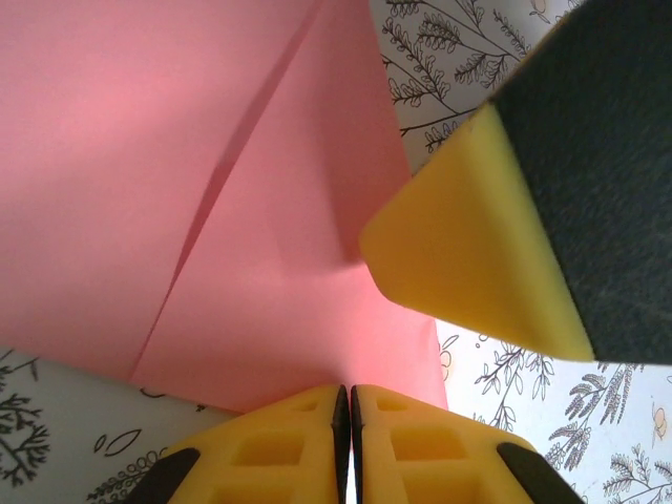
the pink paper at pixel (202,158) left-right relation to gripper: Left
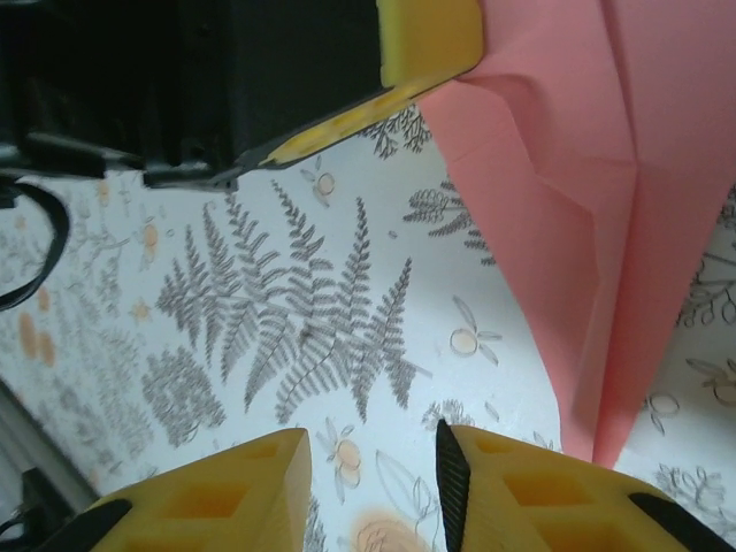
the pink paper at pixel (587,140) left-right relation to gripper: Right
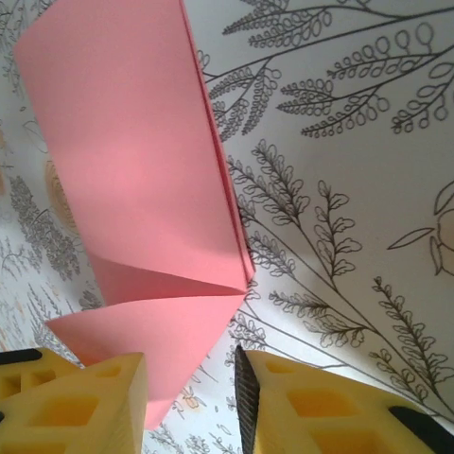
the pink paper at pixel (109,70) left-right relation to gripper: Left
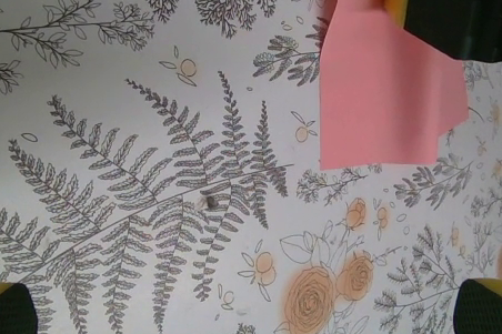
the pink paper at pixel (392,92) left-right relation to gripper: Right
